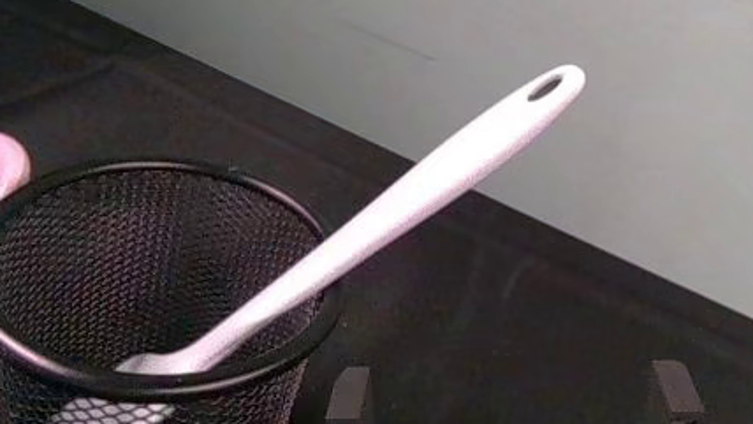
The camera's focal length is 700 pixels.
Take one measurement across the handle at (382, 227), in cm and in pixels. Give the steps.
Actual span ≈ 1.2 cm
Edge pixels: (366, 206), (392, 240)
Span in pixels = √((392 − 366)² + (240 − 206)²) = 43 px
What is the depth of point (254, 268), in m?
0.223
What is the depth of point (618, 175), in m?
0.739
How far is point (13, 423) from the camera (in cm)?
15.5
